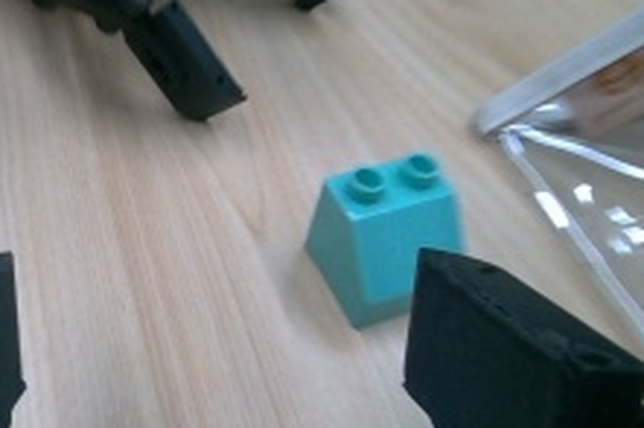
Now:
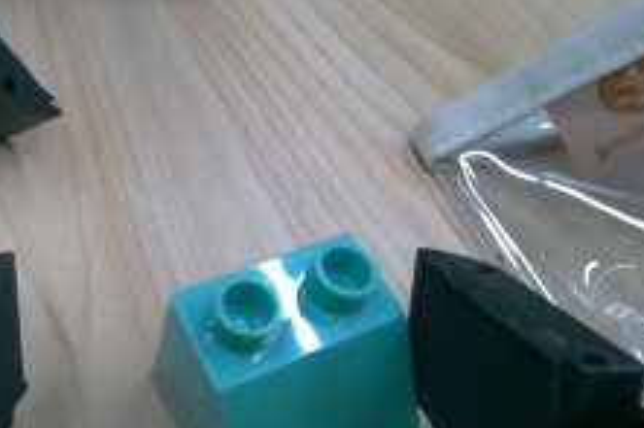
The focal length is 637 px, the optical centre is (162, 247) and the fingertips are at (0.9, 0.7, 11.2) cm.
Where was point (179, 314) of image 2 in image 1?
[330, 187]
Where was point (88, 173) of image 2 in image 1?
[257, 140]
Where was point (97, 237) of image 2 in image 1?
[266, 174]
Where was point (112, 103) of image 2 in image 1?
[269, 100]
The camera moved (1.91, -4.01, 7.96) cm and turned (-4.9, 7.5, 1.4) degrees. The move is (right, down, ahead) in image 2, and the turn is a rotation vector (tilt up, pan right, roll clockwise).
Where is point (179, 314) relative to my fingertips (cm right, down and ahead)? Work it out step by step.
Match in image 1: (330, 187)
Lens distortion: small
With the camera's turn undone = (330, 187) rotated by (4.9, -7.5, -1.4) degrees = (243, 131)
Parallax in y = 131 - 314 = -183 px
Pixels from centre = 131 - 247 = -116 px
Depth = (focal length * move down - pixels from centre * move ahead) / parallax = (637 * (-4.01) - (-116) * 7.96) / (-183) = (-2554.37 - (-923.36)) / (-183) = -1631.01 / (-183) = 8.9 cm
Right of the camera = (x - centre x) * depth / focal length = (179 - 162) * 8.9 / 637 = 0.2 cm
Down from the camera = (y - centre y) * depth / focal length = (314 - 247) * 8.9 / 637 = 0.9 cm
Offset = (right, down, depth) - fingertips = (0.2, 0.9, 8.9) - (0.9, 0.7, 11.2) = (-0.7, 0.2, -2.3) cm
Between the fingers? yes
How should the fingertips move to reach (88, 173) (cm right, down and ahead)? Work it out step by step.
Match in image 1: (257, 140)
Lens distortion: small
With the camera's turn undone = (257, 140) rotated by (4.9, -7.5, -1.4) degrees = (171, 83)
Parallax in y = 83 - 173 = -90 px
Pixels from centre = 83 - 247 = -164 px
Depth = (focal length * move down - pixels from centre * move ahead) / parallax = (637 * (-4.01) - (-164) * 7.96) / (-90) = (-2554.37 - (-1305.44)) / (-90) = -1248.93 / (-90) = 13.9 cm
Right of the camera = (x - centre x) * depth / focal length = (88 - 162) * 13.9 / 637 = -1.6 cm
Down from the camera = (y - centre y) * depth / focal length = (173 - 247) * 13.9 / 637 = -1.6 cm
Offset = (right, down, depth) - fingertips = (-1.6, -1.6, 13.9) - (0.9, 0.7, 11.2) = (-2.5, -2.3, 2.7) cm
Between the fingers? no
